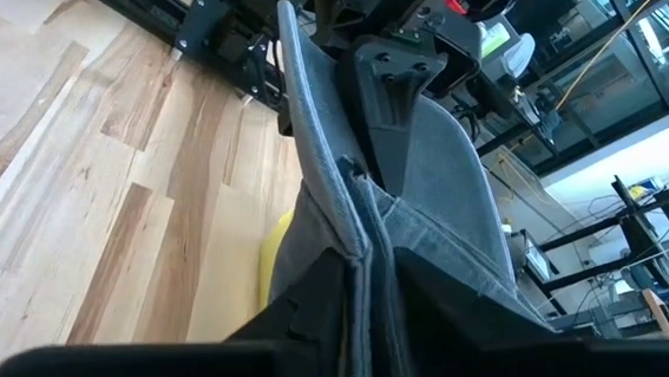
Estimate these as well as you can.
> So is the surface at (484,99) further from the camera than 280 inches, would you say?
Nope
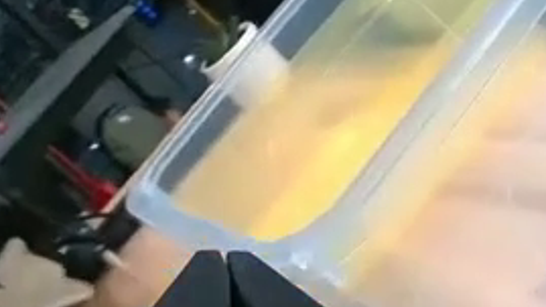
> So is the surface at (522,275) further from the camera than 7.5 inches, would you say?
Yep
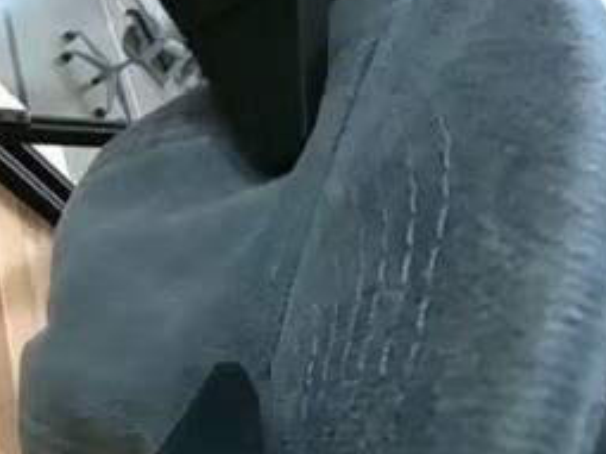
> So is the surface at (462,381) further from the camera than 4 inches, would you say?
Nope
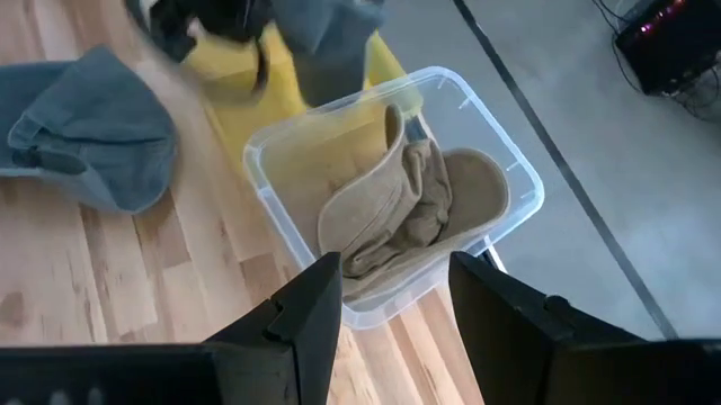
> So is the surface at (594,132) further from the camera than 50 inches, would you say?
Yep
